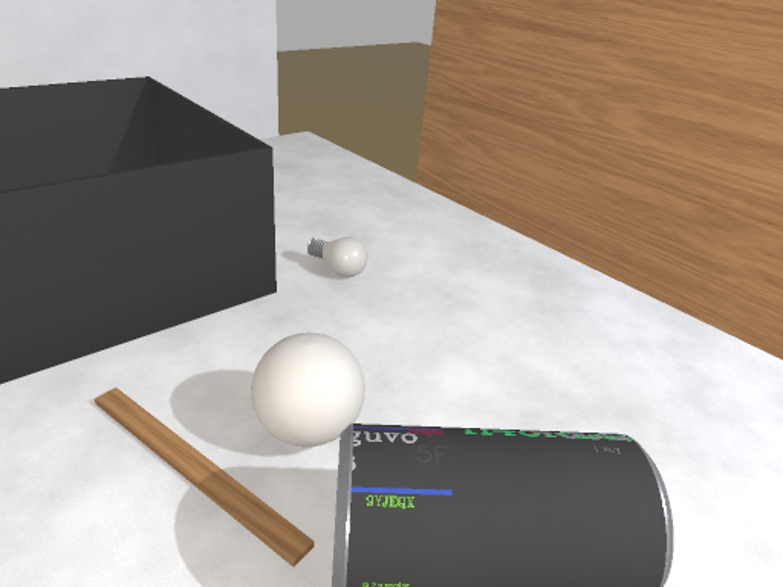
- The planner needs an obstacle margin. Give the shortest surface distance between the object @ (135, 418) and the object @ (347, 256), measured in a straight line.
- 17.1 centimeters
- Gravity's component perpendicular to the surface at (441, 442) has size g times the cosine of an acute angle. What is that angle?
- 12°
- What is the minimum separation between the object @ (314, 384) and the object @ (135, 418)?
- 2.6 centimeters
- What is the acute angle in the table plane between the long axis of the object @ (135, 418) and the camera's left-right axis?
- 37°
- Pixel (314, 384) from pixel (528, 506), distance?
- 11.0 centimeters
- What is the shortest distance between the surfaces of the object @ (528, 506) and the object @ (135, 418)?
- 0.9 centimeters
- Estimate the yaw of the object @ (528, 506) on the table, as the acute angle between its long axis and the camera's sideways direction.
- 2°
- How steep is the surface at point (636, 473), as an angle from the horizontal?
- 9°
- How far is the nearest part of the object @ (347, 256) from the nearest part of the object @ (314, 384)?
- 12.1 centimeters
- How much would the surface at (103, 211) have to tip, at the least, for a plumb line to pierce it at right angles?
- 90°
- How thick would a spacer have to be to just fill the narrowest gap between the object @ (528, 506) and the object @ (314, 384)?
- 1.9 centimeters
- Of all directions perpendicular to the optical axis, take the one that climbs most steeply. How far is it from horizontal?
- 58°
